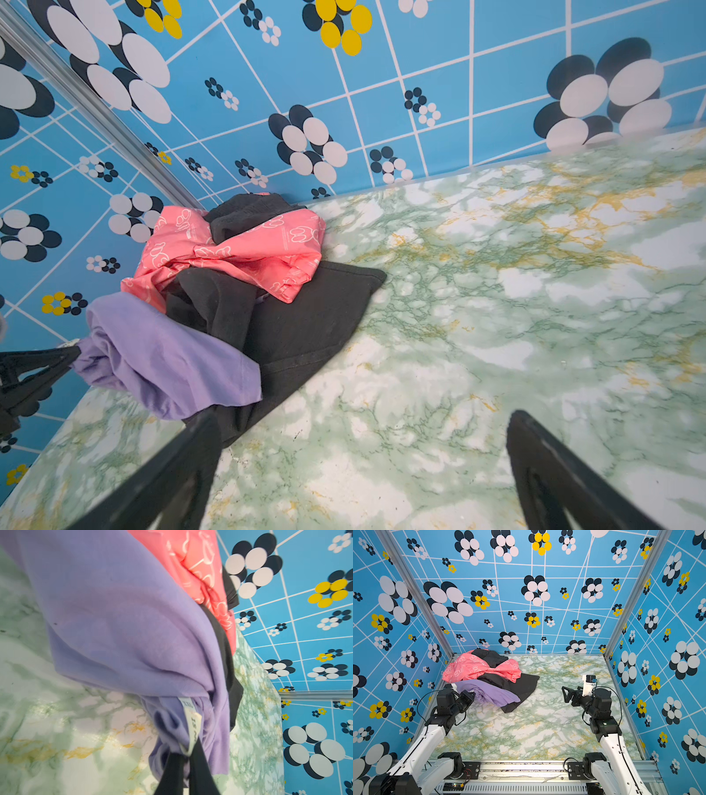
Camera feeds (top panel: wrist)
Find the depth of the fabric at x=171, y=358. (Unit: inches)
14.8in

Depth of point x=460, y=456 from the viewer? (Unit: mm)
274mm

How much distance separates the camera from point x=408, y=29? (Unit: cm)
42.0cm

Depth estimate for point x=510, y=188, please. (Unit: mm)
437mm

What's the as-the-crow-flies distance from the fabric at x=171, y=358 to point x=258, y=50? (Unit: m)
0.481m

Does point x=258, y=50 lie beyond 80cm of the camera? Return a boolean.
false

